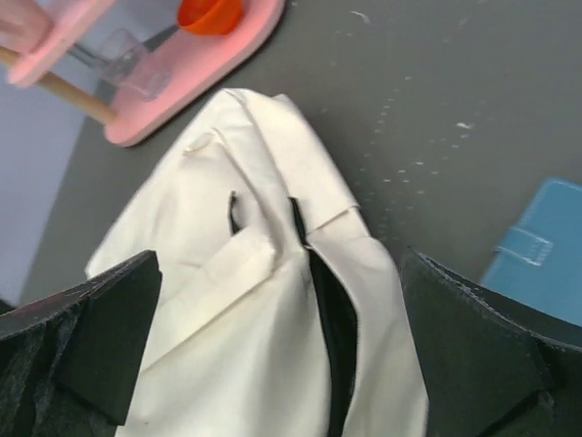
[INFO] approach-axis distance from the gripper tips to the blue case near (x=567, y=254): 5.6 cm
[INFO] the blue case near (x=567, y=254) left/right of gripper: Right
